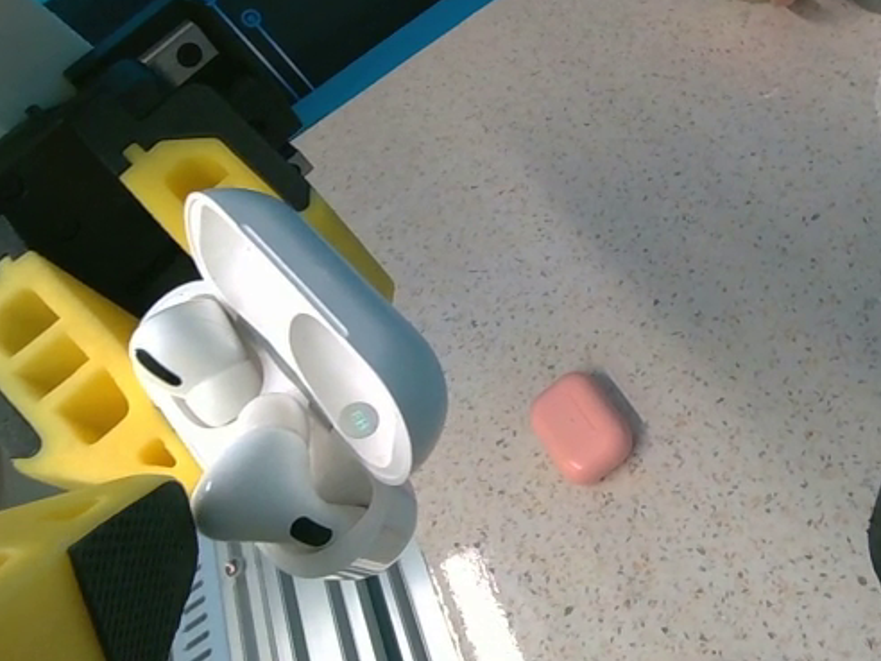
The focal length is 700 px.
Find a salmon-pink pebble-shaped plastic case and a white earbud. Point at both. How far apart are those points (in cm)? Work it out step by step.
Salmon-pink pebble-shaped plastic case: pixel (584, 434), depth ~ 37.2 cm
White earbud: pixel (190, 357), depth ~ 10.9 cm
Difference across the image ~ 11.8 cm
Depth difference = 37.2 - 10.9 = 26.3 cm
Straight-line distance = sqrt(difference across the image**2 + depth difference**2) = sqrt(11.8**2 + 26.3**2) = 28.8 cm
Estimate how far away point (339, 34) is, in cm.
71.2
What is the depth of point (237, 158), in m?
0.137
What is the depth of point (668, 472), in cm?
36.4
